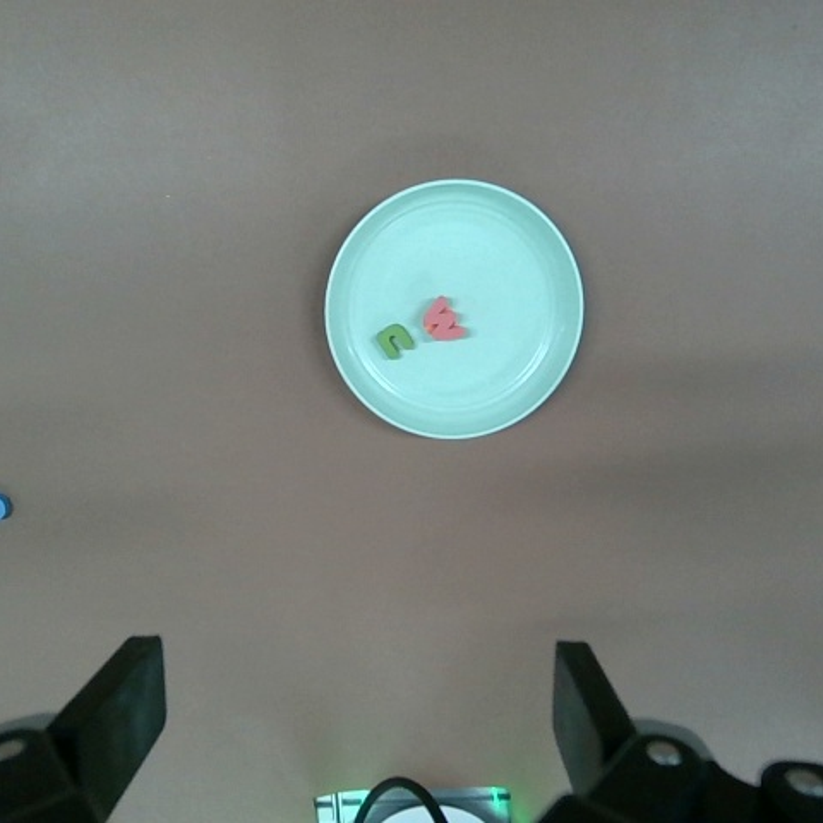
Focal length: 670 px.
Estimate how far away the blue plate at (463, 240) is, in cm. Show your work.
Real span ≈ 19.8 cm
Opposite edges: (455, 180), (455, 438)
Apparent span = 438 − 180 = 258 px
Depth = focal length × real span / apparent span = 670 × 19.8 / 258 = 51.4 cm
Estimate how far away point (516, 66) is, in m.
0.485
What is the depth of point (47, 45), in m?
0.480
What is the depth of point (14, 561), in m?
0.592
